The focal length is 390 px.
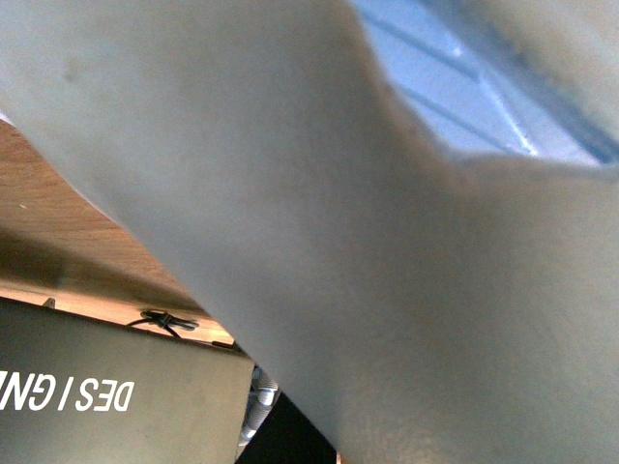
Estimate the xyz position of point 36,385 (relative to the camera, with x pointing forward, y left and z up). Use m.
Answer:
(0.227, 0.162, -0.088)

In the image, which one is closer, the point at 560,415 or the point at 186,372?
the point at 560,415

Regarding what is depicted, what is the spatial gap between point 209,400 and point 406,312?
298 millimetres

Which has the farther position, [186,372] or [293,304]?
[186,372]

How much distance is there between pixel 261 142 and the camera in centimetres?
12.3

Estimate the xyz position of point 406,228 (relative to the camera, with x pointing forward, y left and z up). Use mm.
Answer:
(118, -30, 3)

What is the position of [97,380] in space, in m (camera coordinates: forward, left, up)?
(0.259, 0.144, -0.097)

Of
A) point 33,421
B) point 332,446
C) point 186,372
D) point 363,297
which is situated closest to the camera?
point 332,446

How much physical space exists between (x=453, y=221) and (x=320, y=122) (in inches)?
2.05

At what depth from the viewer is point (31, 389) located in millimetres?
225

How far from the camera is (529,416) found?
0.320 feet

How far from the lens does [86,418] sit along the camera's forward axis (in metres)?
0.252

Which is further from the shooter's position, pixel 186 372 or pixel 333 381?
pixel 186 372

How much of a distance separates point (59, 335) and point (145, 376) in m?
0.075

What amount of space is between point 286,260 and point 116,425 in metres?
0.234

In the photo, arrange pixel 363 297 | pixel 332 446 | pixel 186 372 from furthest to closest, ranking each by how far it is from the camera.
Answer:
pixel 186 372 > pixel 363 297 > pixel 332 446

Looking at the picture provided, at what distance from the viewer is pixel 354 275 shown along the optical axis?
0.112 metres

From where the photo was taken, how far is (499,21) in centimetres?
10.5

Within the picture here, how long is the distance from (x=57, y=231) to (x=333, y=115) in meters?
0.192

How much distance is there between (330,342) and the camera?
10.1 cm

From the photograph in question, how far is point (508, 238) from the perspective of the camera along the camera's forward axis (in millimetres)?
133

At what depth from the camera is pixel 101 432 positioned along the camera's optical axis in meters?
0.260
